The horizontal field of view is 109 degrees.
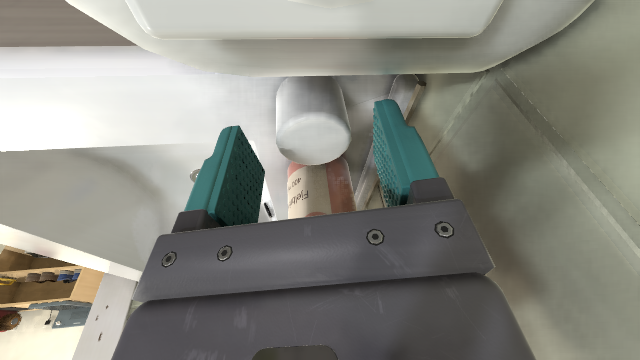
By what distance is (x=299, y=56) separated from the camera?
6.5 centimetres

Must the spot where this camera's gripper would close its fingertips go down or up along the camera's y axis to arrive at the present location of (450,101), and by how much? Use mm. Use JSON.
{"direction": "up", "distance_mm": 19}

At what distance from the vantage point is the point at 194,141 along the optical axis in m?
0.178

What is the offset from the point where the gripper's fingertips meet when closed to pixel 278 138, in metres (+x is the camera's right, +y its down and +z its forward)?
(-0.019, -0.002, 0.001)

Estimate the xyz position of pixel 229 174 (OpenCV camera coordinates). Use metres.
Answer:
(-0.039, -0.002, 0.100)

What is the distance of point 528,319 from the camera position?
0.277 feet

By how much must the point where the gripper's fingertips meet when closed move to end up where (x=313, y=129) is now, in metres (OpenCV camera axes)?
(0.001, -0.006, -0.004)

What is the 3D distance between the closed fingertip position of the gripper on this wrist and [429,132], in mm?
72

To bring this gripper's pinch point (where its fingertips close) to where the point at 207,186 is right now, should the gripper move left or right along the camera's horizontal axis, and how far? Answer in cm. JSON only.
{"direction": "left", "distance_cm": 4.1}

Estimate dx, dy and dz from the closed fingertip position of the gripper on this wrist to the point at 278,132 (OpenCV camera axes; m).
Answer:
(-0.018, -0.004, -0.002)

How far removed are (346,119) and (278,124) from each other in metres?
0.039

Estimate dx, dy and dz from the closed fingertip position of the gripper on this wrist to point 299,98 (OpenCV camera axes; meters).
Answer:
(-0.007, -0.023, -0.003)

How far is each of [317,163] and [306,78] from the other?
0.052 m

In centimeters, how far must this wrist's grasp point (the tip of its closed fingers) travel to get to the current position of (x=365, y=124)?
6.9

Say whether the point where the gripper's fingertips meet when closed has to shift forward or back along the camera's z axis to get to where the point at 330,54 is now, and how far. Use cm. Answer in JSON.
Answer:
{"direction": "back", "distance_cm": 6.5}

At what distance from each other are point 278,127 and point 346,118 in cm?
3.9

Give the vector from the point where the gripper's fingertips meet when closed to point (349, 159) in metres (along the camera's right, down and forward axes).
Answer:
(0.032, 0.003, 0.088)

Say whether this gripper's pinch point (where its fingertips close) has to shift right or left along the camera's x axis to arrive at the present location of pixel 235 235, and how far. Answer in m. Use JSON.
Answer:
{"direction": "left", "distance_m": 0.021}

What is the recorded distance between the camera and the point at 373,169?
21.4cm

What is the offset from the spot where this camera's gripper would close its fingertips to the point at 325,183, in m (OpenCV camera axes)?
(0.009, 0.025, 0.050)
